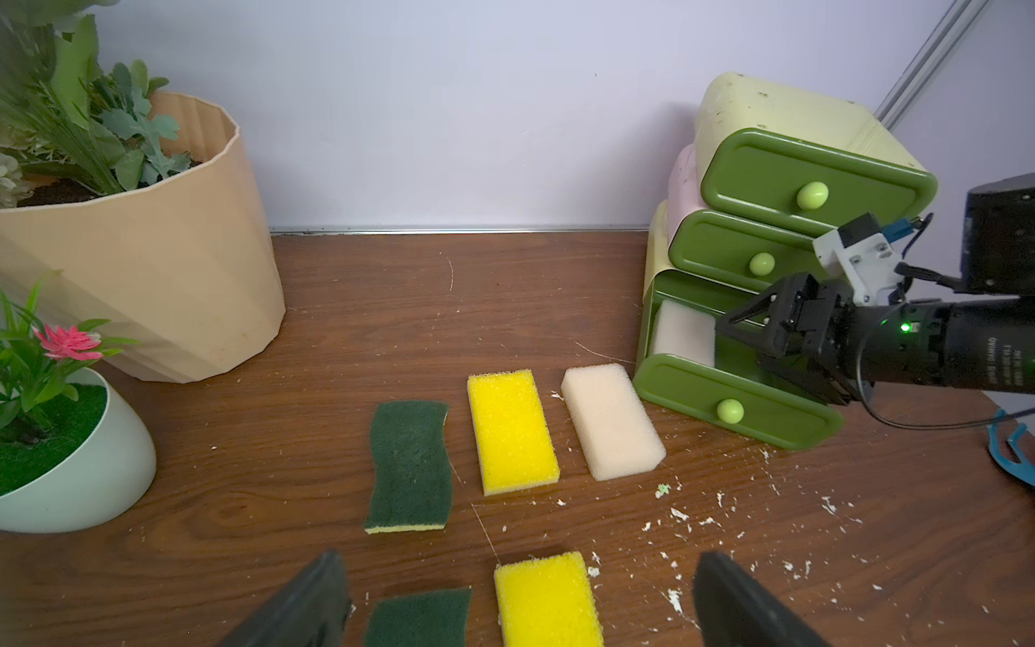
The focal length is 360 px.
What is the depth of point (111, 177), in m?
0.28
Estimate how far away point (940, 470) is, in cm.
41.5
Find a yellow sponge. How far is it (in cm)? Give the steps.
Pixel: (512, 434)
Edge pixels: (504, 373), (522, 488)
Span in pixels = √((522 − 504)² + (488 − 373)²) = 116 px
Actual span ≈ 11.1 cm
Distance from the camera = focal length × actual span ÷ span in pixels = 360 × 11.1 ÷ 116 = 34.4 cm
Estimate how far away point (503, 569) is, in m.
0.28
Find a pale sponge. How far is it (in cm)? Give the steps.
Pixel: (684, 327)
Edge pixels: (654, 326), (715, 338)
Span in pixels = √((715 − 654)² + (338 − 326)²) = 62 px
Actual span ≈ 7.6 cm
Distance from the camera = focal length × actual span ÷ span in pixels = 360 × 7.6 ÷ 62 = 44.1 cm
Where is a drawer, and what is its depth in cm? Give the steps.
Pixel: (742, 252)
Edge pixels: (741, 287), (758, 222)
Span in pixels = √((758 − 741)² + (287 − 222)²) = 67 px
Actual span ≈ 7.5 cm
Distance from the camera = focal length × actual span ÷ span in pixels = 360 × 7.5 ÷ 67 = 40.3 cm
